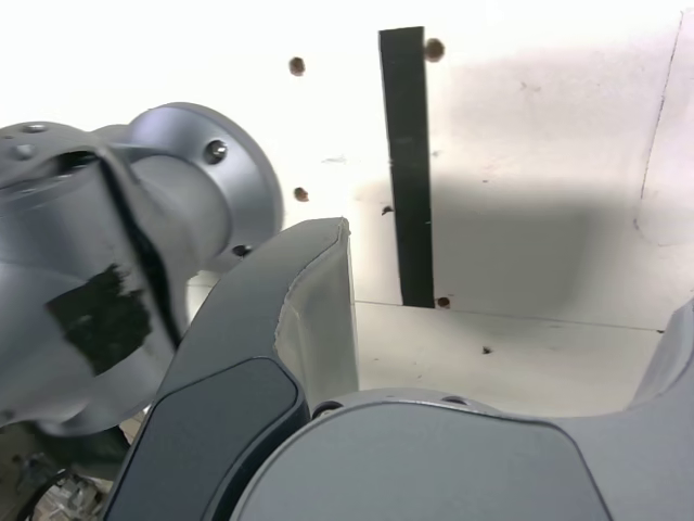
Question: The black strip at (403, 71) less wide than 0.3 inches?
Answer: No

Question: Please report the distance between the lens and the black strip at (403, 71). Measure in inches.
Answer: 7.4 inches

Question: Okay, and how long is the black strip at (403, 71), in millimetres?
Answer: 148 millimetres

